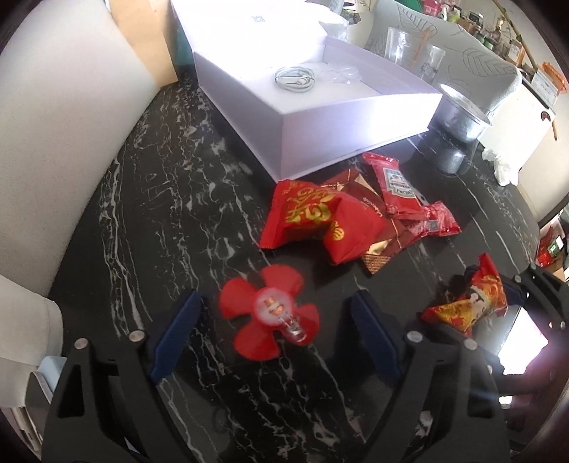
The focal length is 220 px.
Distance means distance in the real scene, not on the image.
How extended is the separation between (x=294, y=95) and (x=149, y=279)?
23.7cm

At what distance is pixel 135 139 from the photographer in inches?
7.64

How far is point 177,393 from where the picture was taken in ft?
0.292

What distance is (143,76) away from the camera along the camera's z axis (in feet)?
0.698

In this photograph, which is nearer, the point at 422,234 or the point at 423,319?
the point at 423,319

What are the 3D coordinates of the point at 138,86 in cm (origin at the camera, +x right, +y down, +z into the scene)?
(-18.8, -19.3, 20.5)

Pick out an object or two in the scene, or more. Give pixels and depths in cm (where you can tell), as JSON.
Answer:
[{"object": "black marble table", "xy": [160, 214], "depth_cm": 14.6}, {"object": "red flower-shaped toy", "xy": [267, 317], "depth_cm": 8.8}, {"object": "coiled cable", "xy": [294, 79]}]

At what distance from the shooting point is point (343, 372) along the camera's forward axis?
0.322ft

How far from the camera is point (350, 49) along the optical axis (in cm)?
23.5

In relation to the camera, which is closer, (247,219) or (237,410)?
(237,410)

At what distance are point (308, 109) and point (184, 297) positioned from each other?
4.79 inches

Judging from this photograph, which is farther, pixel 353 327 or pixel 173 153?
pixel 173 153

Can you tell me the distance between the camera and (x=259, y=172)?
16.4 centimetres

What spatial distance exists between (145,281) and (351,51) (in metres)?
0.381

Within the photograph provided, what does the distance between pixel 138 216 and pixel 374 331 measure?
172mm

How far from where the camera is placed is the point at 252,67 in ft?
0.851

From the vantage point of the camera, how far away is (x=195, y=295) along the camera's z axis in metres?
0.104

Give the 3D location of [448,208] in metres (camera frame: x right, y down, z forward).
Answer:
(0.156, -0.018, 0.153)
